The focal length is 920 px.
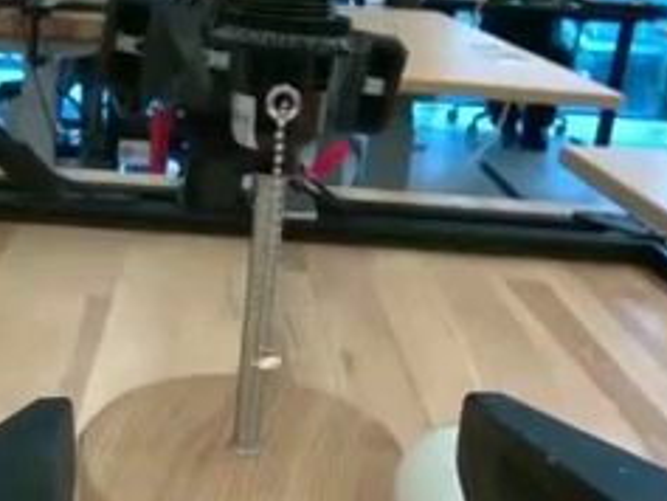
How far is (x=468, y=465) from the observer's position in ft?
0.349

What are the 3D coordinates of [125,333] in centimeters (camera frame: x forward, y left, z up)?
(55.9, 13.0, -5.2)

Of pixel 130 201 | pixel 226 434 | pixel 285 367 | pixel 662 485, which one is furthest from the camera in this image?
pixel 130 201

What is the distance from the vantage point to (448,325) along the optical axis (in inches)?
24.83

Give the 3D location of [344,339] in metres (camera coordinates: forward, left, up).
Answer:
(0.589, -0.006, -0.057)

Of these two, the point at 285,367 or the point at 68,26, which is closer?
the point at 285,367

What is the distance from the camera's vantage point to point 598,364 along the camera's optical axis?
600 mm

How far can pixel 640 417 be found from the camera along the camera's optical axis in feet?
1.760

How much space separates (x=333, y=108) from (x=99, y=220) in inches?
11.14

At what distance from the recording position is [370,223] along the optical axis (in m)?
0.795

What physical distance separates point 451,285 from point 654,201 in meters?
0.415

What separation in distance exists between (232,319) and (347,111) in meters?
0.153

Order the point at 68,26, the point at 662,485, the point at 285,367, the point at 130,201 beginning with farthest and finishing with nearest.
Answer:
the point at 68,26, the point at 130,201, the point at 285,367, the point at 662,485

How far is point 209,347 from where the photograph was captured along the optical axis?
556 millimetres

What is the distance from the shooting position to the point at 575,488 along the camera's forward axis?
83 mm

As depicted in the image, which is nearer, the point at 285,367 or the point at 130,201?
the point at 285,367

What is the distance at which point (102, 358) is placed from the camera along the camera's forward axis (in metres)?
0.521

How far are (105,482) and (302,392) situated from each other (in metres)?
0.121

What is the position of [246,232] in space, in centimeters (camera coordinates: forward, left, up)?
(77.1, 7.5, 1.5)

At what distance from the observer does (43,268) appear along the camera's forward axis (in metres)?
0.648

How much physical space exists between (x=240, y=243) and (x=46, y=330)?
229 millimetres

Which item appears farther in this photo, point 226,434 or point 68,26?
point 68,26

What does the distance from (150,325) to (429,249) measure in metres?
0.296
